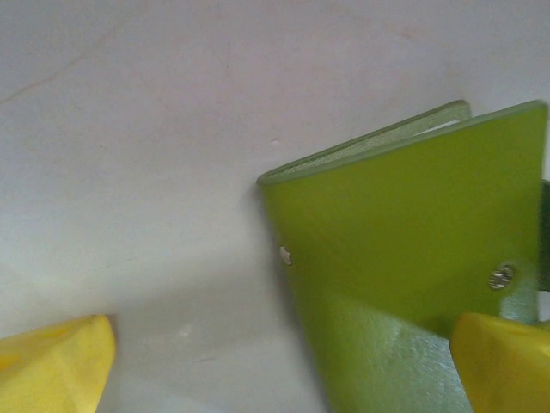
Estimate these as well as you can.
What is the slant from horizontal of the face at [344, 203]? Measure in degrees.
about 3 deg
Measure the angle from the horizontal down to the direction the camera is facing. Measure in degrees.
about 73 deg
